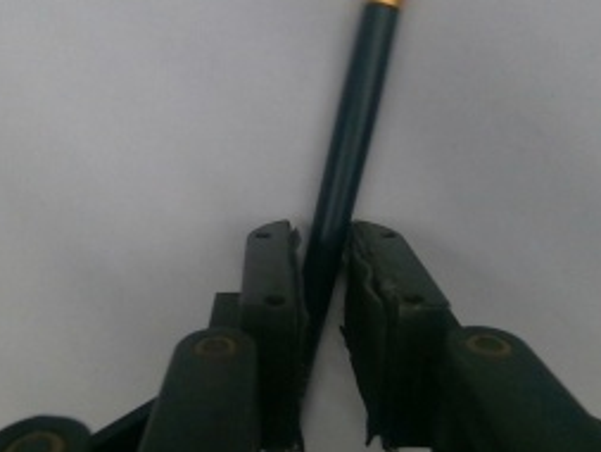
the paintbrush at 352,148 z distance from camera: 4.1 inches
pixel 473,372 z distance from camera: 2.4 inches
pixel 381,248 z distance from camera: 3.3 inches
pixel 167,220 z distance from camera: 4.3 inches
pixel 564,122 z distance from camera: 4.4 inches
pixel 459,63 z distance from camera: 4.3 inches
